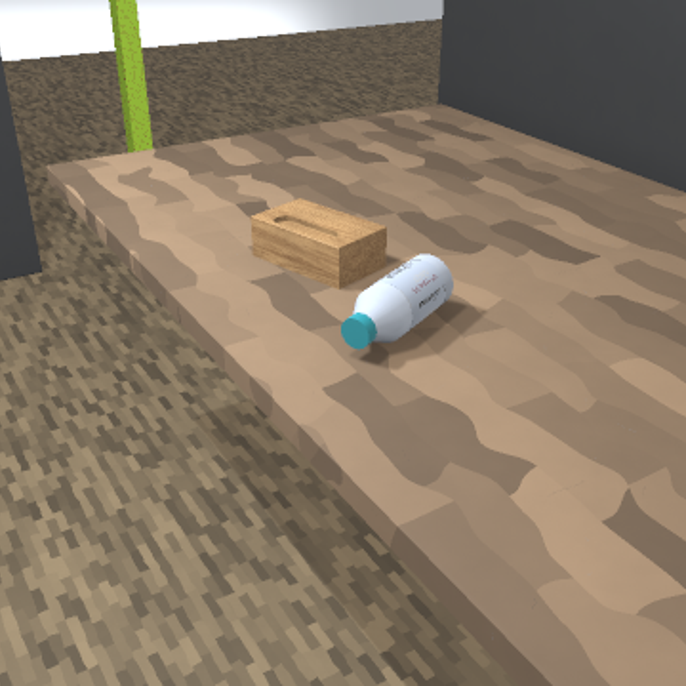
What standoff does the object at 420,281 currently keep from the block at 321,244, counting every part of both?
about 6.2 centimeters

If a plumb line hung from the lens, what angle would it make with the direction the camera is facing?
about 60°

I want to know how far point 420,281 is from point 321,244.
about 13.7 centimeters

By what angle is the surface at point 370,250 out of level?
about 90°

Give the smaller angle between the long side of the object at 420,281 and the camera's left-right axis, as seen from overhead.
about 56°

